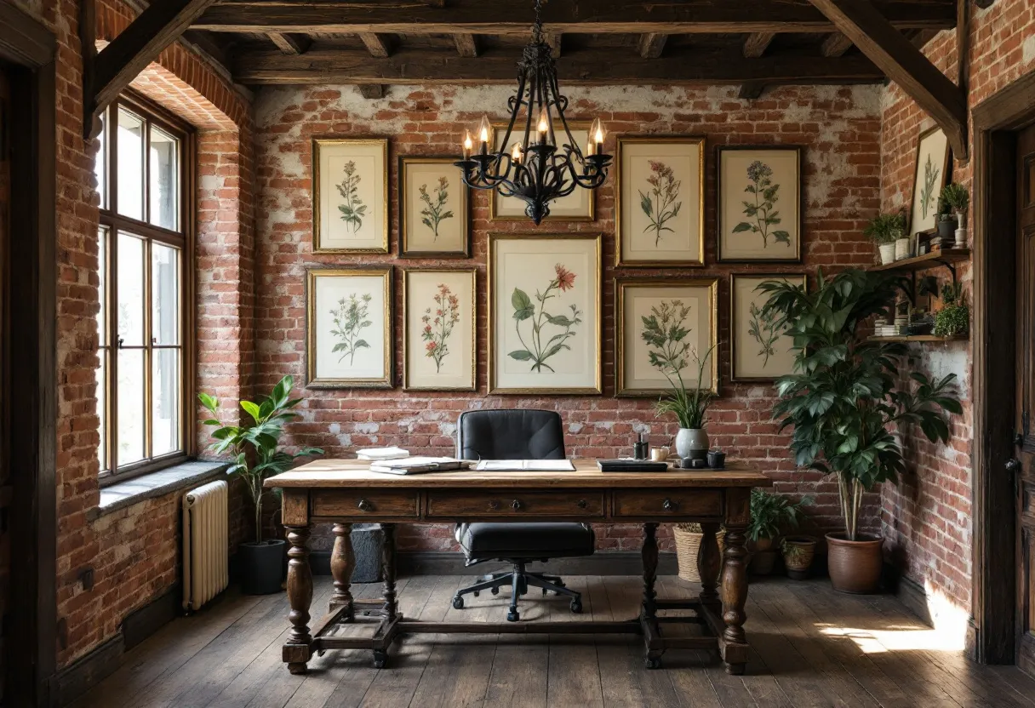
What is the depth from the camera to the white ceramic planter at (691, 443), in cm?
402.0
